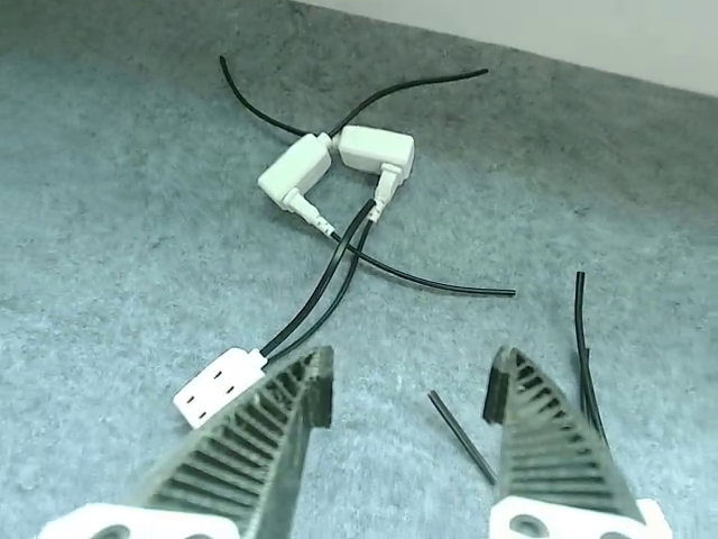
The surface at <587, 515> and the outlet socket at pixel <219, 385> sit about 25.8 cm from each other.
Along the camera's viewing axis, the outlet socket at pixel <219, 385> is 30.1 cm out.
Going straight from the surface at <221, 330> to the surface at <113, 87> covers 21.7 cm.
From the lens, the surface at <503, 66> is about 38.7 cm away.
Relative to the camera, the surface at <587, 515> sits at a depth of 7.8 cm.
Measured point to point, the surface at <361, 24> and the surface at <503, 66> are 11.6 cm apart.
